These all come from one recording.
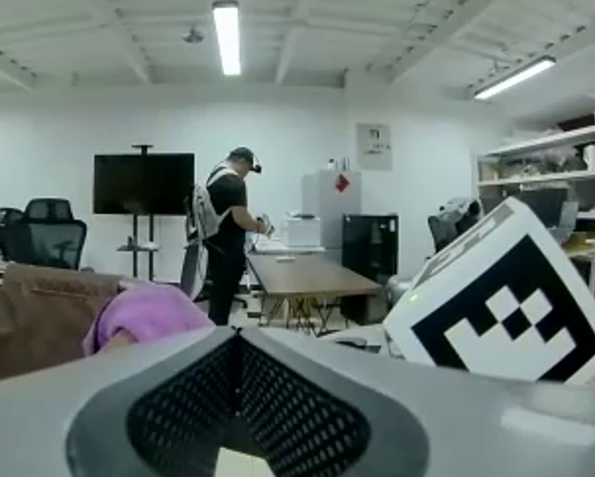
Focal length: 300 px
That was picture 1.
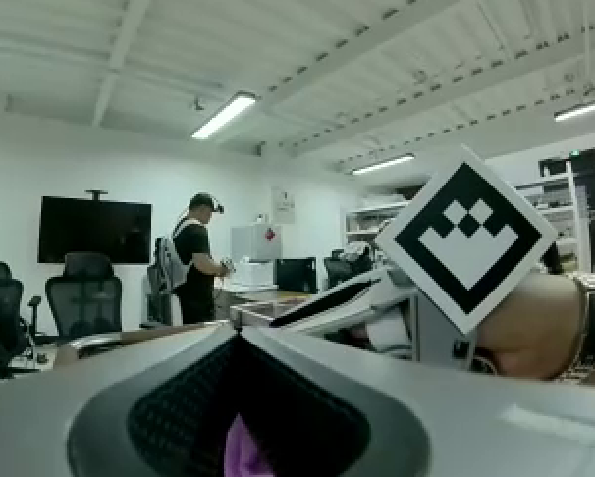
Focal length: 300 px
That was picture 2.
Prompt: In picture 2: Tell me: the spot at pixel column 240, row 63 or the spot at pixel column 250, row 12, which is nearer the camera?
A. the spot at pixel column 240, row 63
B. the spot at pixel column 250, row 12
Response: B.

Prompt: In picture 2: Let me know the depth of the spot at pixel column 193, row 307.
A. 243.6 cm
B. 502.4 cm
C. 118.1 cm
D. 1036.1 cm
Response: A.

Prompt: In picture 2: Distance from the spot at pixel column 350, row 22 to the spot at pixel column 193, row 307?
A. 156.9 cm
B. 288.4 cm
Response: B.

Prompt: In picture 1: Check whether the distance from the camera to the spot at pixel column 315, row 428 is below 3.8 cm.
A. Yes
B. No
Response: B.

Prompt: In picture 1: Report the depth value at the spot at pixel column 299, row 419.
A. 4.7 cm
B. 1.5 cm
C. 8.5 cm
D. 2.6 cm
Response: C.

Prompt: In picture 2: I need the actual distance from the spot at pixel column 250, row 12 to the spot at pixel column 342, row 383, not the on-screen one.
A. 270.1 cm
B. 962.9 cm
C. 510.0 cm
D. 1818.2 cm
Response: A.

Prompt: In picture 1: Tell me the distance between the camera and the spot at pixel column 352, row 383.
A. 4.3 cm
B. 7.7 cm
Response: B.

